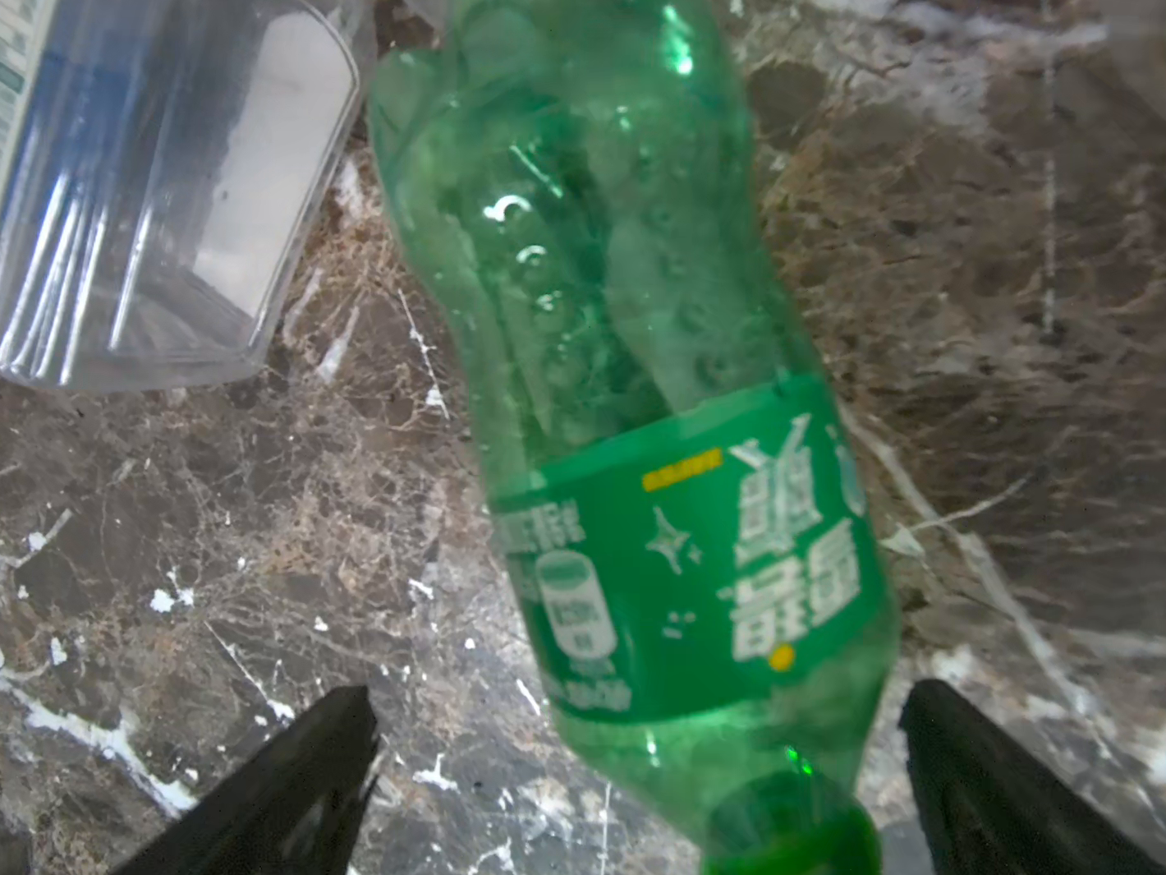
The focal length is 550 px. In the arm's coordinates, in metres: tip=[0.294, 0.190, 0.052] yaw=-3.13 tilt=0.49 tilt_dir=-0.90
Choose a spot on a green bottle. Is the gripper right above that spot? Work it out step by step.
Green bottle: at (702, 702)
Going straight down, the gripper lands at: (633, 712)
Gap right in the image ≈ 0.015 m
Gap up in the image ≈ 0.018 m
Image right, in the arm's axes = (cos(yaw), sin(yaw)) = (cos(-3.13), sin(-3.13)) = (-1.000, -0.012)
Image up, in the arm's axes = (-sin(yaw), cos(yaw)) = (0.012, -1.000)
Move = gap right * image right + gap up * image up = 0.015 * (-1.000, -0.012) + 0.018 * (0.012, -1.000) = (-0.015, -0.018) m
New position = tip + move = (0.294, 0.190) + (-0.015, -0.018) = (0.279, 0.172) m
Distance to move = sqrt((-0.015)^2 + (-0.018)^2) = 0.023 m
Lined up (within 0.02 m)? 0.023 >= 0.02, so no
